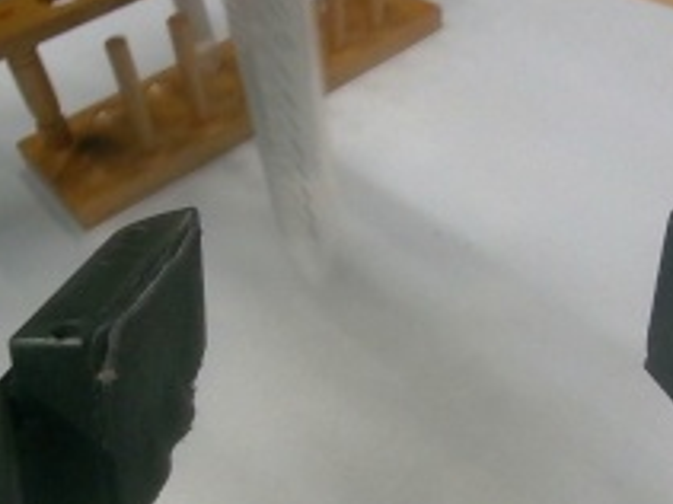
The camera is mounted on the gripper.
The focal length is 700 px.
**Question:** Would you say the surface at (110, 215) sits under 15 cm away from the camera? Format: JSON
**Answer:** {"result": false}

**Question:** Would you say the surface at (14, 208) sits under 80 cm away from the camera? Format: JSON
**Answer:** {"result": true}

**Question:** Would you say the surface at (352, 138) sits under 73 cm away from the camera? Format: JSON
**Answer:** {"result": true}

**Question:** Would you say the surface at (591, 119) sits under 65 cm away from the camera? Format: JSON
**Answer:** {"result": true}

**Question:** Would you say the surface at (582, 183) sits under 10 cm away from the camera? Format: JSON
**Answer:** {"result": false}

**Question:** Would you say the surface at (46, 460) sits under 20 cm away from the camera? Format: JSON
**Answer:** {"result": true}

